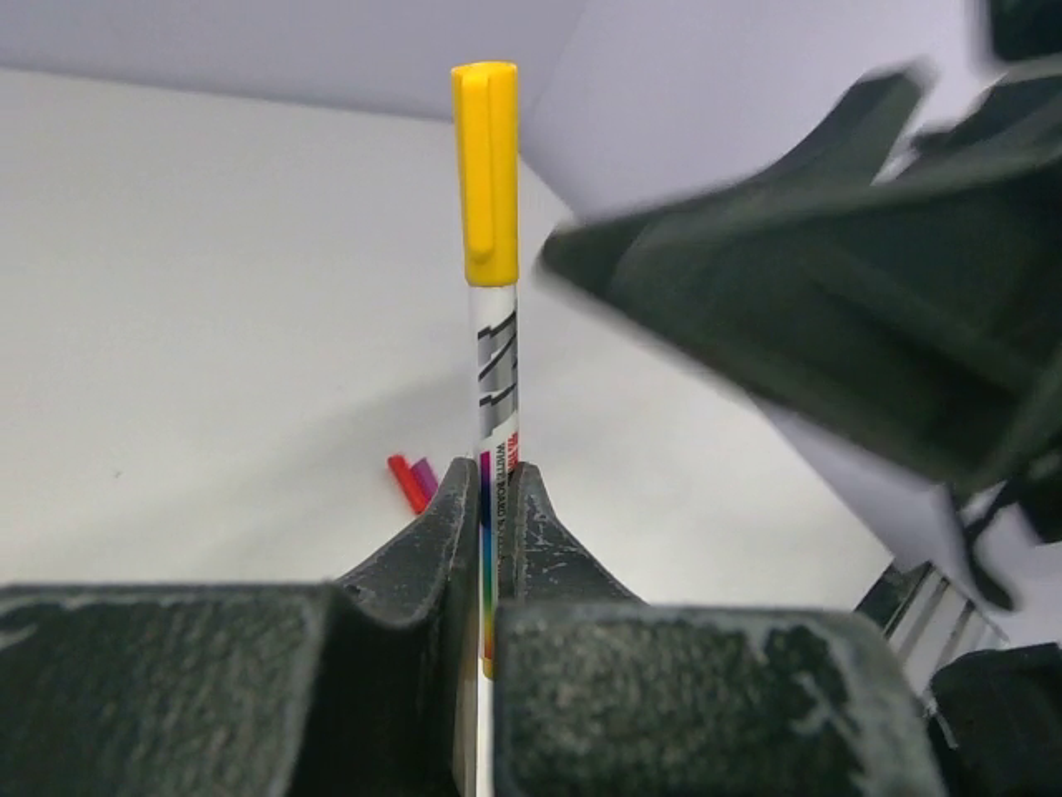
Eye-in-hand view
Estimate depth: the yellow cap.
0.115 m.

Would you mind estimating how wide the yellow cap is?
0.011 m.

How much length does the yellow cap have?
0.040 m.

